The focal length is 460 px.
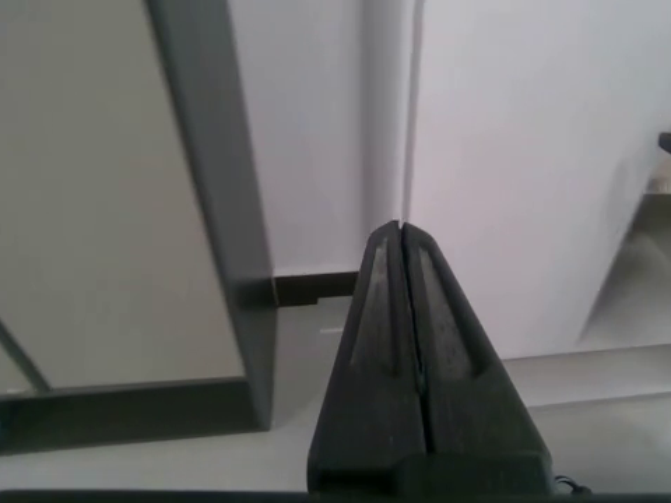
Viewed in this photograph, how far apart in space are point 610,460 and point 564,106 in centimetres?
51.9

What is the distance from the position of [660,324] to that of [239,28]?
0.688 metres

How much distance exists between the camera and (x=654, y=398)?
0.680m

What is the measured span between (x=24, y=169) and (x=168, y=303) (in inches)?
6.90

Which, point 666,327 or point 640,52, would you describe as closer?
point 640,52

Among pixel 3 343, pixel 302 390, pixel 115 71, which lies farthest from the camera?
pixel 302 390

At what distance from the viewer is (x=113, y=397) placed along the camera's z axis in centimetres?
57.2

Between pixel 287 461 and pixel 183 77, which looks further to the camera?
pixel 287 461

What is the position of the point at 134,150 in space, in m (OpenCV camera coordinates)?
(-0.160, -0.081, 0.378)

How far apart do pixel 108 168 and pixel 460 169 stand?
299mm

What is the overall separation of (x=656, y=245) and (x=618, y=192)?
38.6 centimetres

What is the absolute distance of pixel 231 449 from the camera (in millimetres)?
635

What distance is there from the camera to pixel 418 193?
420mm

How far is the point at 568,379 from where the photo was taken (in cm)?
66.8

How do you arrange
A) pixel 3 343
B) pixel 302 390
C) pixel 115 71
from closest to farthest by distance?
1. pixel 115 71
2. pixel 3 343
3. pixel 302 390

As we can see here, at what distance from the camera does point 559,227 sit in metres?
0.454

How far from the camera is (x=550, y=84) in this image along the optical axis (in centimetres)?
36.1

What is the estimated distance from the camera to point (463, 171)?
0.408 metres

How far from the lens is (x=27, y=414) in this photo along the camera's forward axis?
1.941 feet

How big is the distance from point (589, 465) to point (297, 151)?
1.996ft

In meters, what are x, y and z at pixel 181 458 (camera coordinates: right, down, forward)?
(-0.208, 0.281, 0.626)

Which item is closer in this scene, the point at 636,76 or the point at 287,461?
the point at 636,76

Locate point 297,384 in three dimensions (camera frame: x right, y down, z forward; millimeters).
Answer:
(-58, 207, 712)
